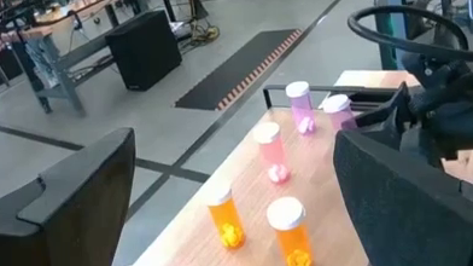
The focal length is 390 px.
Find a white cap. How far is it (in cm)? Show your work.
Position in the image: (286, 209)
Endpoints: (267, 214), (304, 214)
Span in the image = 304 - 267 = 37 px
True span ~ 2.8 cm
Depth = focal length * true span / span in the image = 390 * 2.8 / 37 = 29.5 cm
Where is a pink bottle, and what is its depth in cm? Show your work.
Position in the image: (268, 129)
Endpoints: (264, 123), (278, 183)
Span in the image = sqrt((278 - 264)**2 + (183 - 123)**2) = 62 px
True span ~ 6.7 cm
Depth = focal length * true span / span in the image = 390 * 6.7 / 62 = 42.1 cm
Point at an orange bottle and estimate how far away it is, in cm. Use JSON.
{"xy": [222, 208], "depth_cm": 33.7}
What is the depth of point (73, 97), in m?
3.514
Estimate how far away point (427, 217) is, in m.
0.070
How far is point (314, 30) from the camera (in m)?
3.589
